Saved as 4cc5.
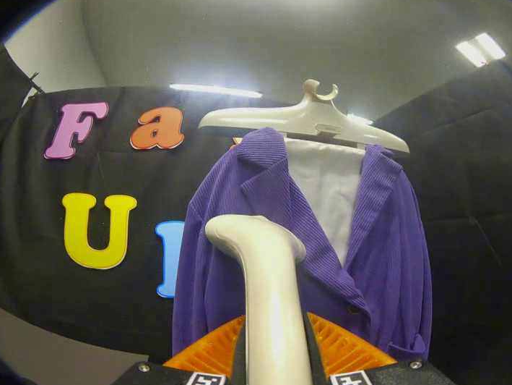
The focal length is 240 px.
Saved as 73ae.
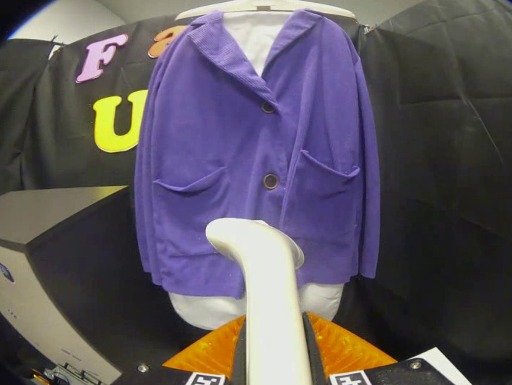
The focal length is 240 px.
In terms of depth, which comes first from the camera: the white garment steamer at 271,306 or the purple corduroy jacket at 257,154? white garment steamer
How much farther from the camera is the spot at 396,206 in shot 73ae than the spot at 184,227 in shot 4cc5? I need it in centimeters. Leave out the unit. 47.7
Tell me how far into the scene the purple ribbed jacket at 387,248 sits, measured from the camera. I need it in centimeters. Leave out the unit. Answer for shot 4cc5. 29.4
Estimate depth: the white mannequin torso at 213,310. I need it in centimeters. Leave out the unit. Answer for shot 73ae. 41.5
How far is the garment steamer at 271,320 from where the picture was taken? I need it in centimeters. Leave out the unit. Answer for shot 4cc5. 10.2
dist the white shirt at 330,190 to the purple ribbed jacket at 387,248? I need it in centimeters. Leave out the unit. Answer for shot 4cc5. 13.0
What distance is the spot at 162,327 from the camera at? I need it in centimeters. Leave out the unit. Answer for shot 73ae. 52.7
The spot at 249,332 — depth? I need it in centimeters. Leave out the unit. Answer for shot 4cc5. 9.9
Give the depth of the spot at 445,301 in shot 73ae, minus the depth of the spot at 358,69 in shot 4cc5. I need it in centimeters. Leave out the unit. -177.1
